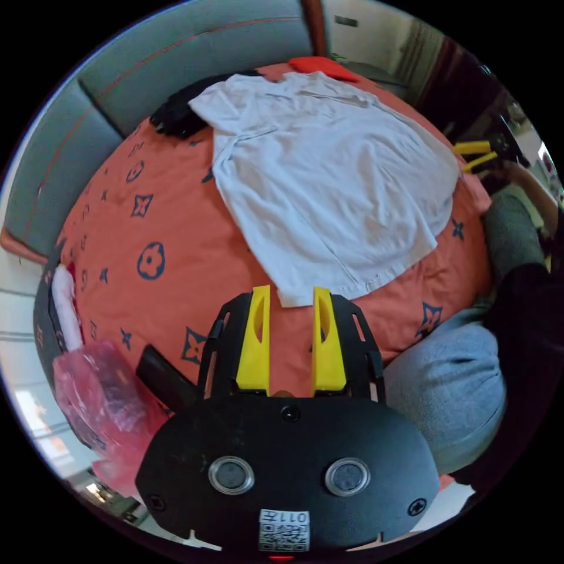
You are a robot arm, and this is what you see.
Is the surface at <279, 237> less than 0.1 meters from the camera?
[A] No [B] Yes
[A] No

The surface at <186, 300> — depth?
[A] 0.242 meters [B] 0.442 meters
[A] 0.242 meters

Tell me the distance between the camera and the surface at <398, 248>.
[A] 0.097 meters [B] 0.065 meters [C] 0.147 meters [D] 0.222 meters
[D] 0.222 meters

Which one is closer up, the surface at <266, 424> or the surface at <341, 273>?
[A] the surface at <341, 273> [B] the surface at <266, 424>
[B] the surface at <266, 424>

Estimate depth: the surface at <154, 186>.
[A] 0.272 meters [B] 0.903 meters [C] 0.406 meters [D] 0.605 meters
[A] 0.272 meters

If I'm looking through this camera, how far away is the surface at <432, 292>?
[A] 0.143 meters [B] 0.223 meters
[B] 0.223 meters

